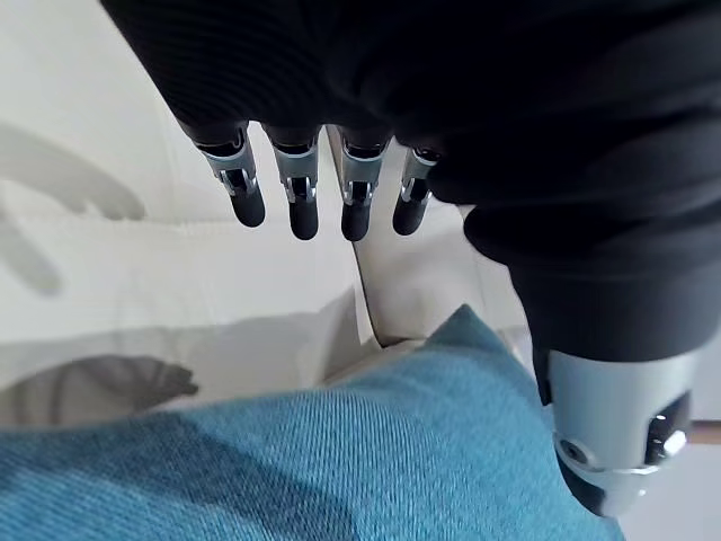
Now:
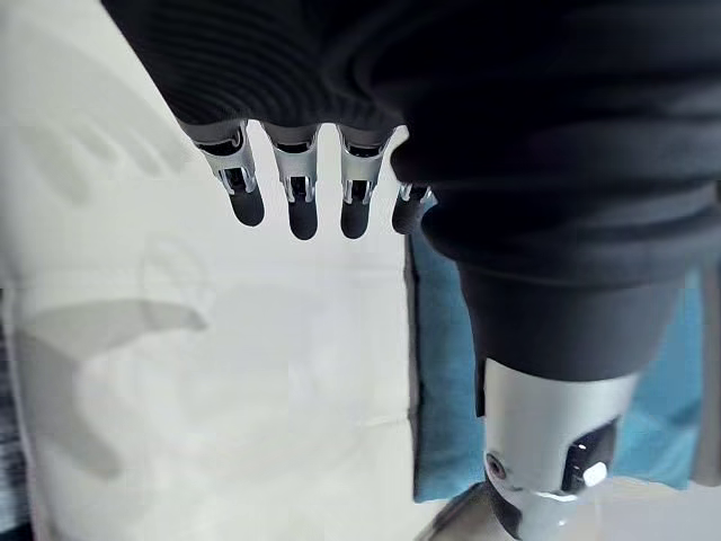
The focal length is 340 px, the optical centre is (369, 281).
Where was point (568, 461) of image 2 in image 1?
on the gripper
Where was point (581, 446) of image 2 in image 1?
on the gripper
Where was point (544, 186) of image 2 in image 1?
on the gripper
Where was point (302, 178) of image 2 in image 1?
on the gripper
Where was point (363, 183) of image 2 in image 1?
on the gripper
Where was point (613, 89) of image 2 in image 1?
on the gripper
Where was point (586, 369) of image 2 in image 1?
on the gripper
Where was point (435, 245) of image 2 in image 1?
on the gripper
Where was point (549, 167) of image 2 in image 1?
on the gripper
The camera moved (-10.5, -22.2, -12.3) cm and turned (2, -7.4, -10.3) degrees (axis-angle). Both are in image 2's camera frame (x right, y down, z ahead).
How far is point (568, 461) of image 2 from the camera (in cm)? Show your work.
In image 1: it moves with the camera, so can't triangulate
Depth by eye: about 7.4 cm
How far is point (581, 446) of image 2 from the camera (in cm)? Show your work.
In image 1: it moves with the camera, so can't triangulate
Depth by eye: about 7.2 cm
